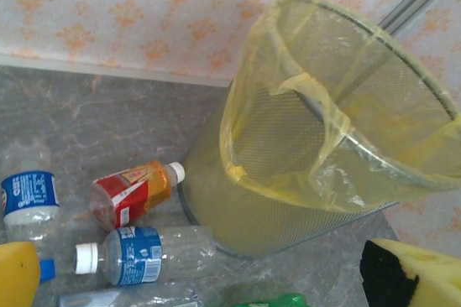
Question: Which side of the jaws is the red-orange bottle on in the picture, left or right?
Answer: Left

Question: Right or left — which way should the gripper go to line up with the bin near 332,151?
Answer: Right

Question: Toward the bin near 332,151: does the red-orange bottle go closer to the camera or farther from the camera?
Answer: Closer

